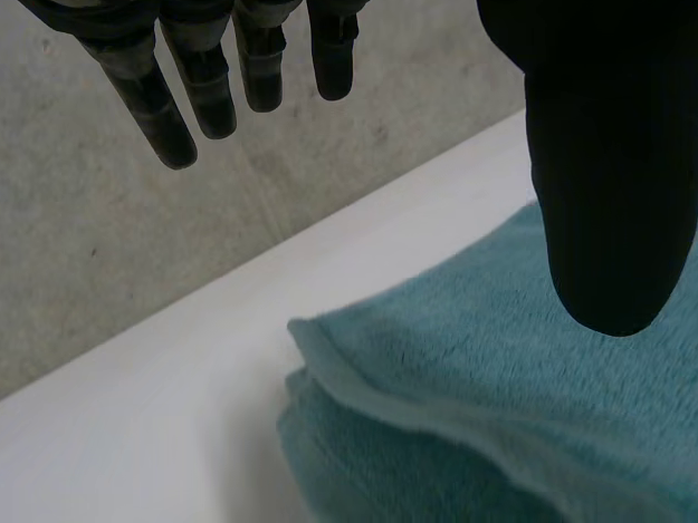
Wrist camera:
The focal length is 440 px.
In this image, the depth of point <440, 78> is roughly 709 millimeters.
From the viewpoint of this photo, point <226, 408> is 317 millimeters away.
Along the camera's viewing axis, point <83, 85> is 487 millimeters out.
